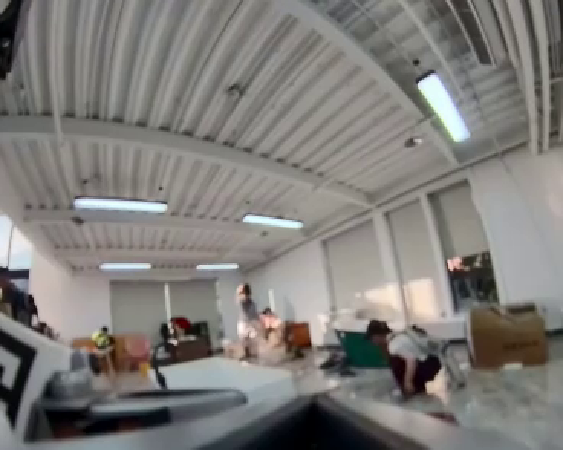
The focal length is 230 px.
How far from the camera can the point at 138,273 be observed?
21.176ft

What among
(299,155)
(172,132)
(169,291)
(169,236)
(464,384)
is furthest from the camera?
(169,291)

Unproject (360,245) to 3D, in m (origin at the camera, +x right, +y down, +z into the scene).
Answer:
(1.630, 0.391, 4.620)

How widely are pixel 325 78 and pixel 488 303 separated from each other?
3638 millimetres

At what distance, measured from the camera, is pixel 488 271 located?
2.596 m

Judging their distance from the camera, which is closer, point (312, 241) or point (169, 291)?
point (312, 241)

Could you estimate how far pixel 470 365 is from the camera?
1.666m

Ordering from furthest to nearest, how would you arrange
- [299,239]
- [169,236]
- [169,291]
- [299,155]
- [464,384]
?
[169,291]
[299,239]
[169,236]
[299,155]
[464,384]

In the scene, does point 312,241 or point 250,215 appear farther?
point 312,241

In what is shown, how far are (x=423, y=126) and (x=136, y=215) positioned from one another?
13.837ft

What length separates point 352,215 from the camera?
4.605 metres

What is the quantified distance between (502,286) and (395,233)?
2086 millimetres

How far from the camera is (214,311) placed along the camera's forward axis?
23.318 ft

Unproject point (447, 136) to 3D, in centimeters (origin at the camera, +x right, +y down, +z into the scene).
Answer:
(216.6, -131.2, 269.3)

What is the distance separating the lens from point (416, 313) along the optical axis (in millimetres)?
3370

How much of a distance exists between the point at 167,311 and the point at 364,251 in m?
6.091

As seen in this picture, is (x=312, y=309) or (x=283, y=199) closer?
(x=283, y=199)

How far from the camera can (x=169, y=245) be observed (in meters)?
5.468

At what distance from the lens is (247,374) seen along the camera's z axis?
1.369m

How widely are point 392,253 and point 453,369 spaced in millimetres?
2646

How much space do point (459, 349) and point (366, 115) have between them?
3.298 meters

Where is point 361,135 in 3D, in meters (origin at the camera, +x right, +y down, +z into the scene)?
(0.954, -1.138, 2.774)

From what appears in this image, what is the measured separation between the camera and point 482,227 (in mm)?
2799
